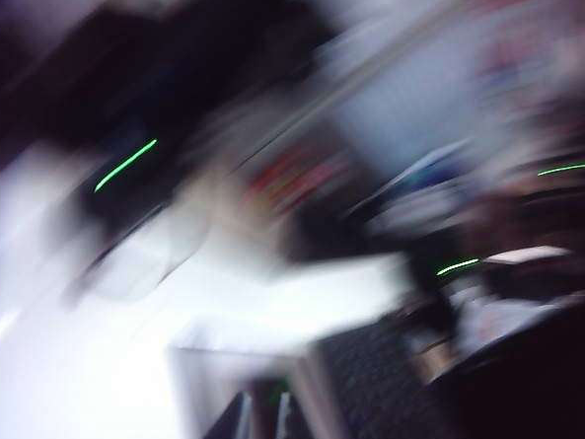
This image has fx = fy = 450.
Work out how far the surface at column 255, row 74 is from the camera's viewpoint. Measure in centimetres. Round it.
Depth: 33 cm.
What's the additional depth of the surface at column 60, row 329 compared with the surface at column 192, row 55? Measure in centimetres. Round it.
Looks like 5 cm.
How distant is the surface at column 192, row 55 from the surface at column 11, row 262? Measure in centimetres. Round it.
That's roughly 24 cm.
